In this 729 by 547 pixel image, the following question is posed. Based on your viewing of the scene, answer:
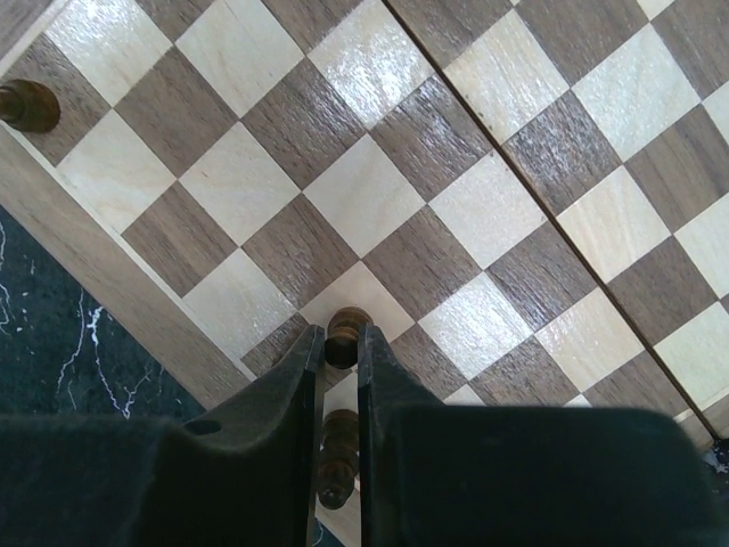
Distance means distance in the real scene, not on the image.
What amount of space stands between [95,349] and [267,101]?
0.133 m

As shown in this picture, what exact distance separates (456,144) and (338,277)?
0.196 ft

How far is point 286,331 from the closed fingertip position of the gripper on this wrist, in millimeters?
38

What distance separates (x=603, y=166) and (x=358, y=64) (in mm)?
86

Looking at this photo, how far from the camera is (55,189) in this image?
0.171m

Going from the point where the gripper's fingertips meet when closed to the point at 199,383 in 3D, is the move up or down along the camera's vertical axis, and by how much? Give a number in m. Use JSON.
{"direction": "down", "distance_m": 0.023}

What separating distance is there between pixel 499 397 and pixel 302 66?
5.30 inches

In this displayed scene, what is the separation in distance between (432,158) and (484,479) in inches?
5.61

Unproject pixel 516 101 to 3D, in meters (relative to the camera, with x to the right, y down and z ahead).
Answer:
(0.049, -0.055, 0.158)

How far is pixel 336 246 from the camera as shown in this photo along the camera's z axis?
0.172 m

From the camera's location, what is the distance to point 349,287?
175 millimetres

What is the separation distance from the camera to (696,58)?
15.3cm

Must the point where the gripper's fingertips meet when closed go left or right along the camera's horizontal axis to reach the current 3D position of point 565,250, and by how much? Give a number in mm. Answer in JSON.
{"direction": "right", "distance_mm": 76}

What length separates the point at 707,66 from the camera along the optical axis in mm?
154

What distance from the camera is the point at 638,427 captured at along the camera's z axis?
0.107ft

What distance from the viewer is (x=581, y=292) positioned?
0.172 meters

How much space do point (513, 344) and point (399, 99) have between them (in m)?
0.094

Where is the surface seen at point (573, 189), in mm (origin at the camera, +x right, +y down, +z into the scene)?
(70, -28, 164)

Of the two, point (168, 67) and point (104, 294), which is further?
point (104, 294)

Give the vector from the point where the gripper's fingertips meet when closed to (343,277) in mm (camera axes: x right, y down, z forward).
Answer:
(-1, -18, 25)

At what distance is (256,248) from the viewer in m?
0.173

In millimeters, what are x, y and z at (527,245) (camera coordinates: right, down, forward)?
(56, -10, 169)

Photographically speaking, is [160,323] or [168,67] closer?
[168,67]

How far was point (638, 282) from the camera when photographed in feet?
0.559
